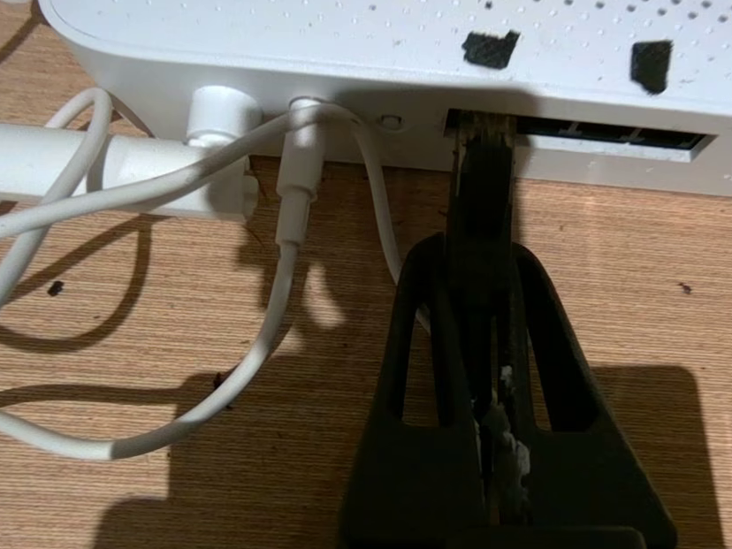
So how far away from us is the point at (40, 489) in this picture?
12 cm.

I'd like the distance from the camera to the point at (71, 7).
Approximately 11 cm.

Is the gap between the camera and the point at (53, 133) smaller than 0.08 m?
nope

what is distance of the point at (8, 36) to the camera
It's 15 cm away.

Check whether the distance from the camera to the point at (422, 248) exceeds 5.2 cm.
yep

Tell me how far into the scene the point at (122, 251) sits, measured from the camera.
That's 13 cm.

